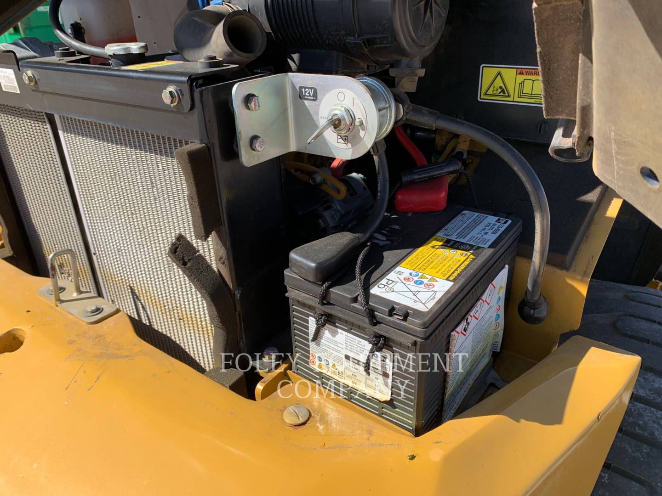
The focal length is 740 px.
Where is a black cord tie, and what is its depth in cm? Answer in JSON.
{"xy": [362, 288], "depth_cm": 79.8}
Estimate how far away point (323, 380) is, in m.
0.881
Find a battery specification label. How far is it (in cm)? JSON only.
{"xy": [475, 343], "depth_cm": 90.2}
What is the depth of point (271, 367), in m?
0.927
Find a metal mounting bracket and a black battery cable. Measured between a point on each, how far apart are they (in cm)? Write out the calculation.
Metal mounting bracket: at (308, 114), depth ≈ 83.1 cm
Black battery cable: at (530, 183), depth ≈ 85.9 cm
Gap across the image ≈ 26.9 cm
Depth gap = 85.9 − 83.1 = 2.8 cm
Total distance = √(gap across the image² + depth gap²) = √(26.9² + 2.8²) = 27.0 cm
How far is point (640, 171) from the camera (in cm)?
56.4
